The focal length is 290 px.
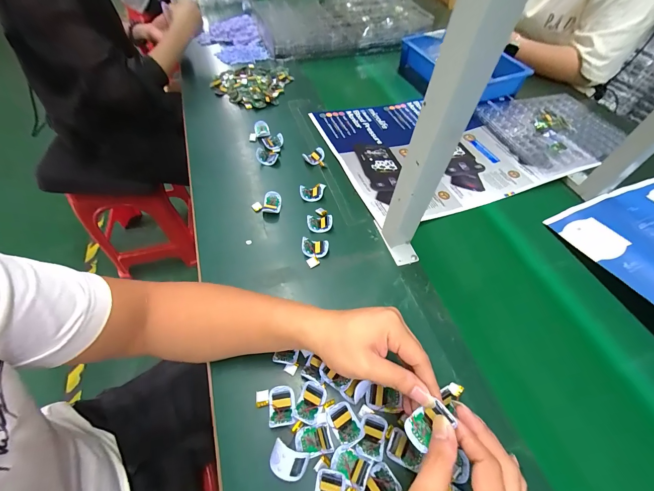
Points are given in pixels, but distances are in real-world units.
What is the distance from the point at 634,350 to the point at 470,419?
419 mm

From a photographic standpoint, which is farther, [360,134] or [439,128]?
[360,134]

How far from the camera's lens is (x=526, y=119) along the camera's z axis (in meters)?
0.71

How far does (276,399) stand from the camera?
1.133 feet

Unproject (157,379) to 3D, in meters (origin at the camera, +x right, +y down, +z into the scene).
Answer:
(-0.291, 0.229, 0.499)

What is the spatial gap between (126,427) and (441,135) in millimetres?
591

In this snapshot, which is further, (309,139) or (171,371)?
(309,139)

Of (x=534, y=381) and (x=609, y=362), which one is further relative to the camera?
(x=534, y=381)

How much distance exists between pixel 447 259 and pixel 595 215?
272 mm

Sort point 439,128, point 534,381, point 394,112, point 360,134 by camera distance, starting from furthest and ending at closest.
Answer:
point 394,112, point 360,134, point 534,381, point 439,128

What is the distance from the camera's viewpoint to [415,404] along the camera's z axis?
27.9 cm

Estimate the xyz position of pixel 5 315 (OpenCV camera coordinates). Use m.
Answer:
(-0.254, 0.055, 0.230)

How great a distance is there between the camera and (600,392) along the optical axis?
486 millimetres

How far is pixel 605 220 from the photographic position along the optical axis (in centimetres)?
52.0

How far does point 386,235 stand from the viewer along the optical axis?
1.517 feet

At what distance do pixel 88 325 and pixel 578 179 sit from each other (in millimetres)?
844

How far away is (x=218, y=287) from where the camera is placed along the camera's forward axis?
0.37 meters

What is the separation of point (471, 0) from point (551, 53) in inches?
35.02

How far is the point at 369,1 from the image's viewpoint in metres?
1.05

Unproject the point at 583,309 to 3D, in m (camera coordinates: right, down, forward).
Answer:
(0.452, 0.112, 0.510)

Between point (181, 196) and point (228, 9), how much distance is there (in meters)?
0.79

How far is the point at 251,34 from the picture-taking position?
3.086ft

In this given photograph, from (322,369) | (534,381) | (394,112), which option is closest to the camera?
(322,369)
